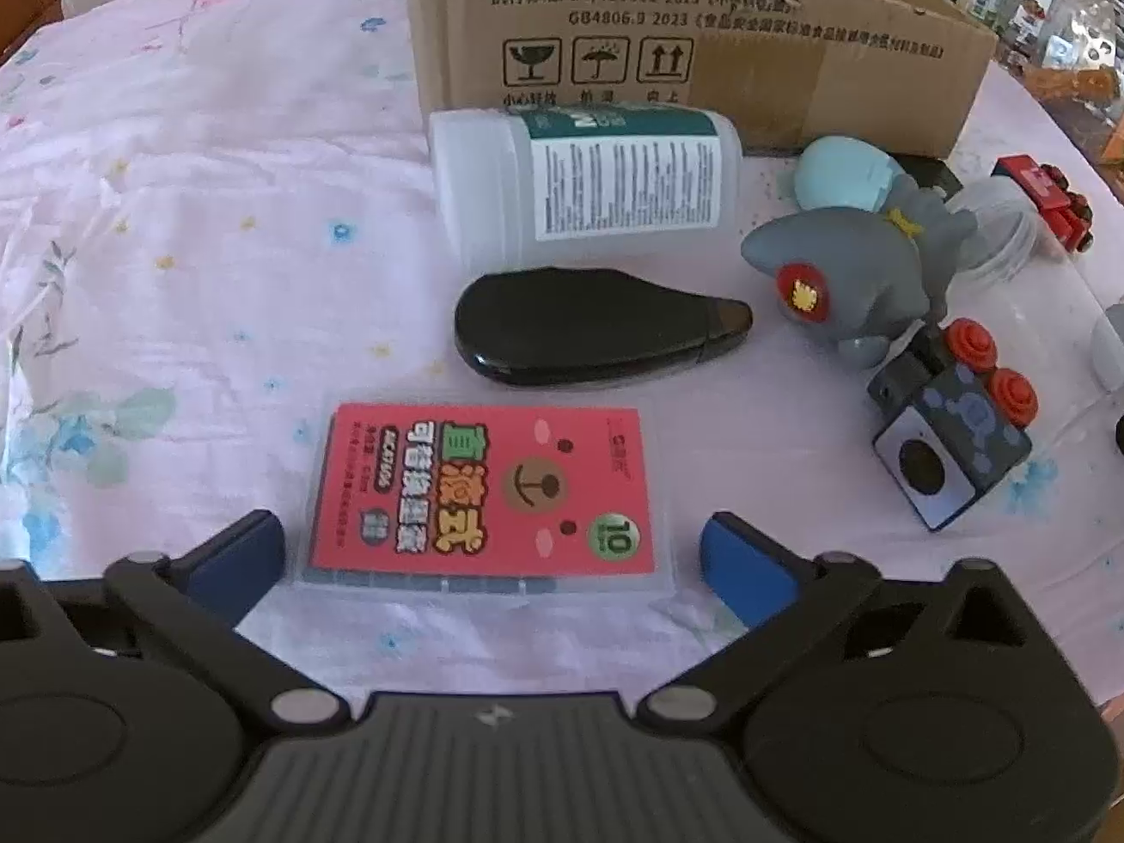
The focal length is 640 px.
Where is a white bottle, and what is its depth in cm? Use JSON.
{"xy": [546, 186], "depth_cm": 15.6}
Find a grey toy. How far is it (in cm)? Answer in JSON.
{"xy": [856, 275], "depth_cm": 15.2}
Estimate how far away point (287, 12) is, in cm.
32.6
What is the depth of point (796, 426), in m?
0.167
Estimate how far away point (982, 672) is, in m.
0.052
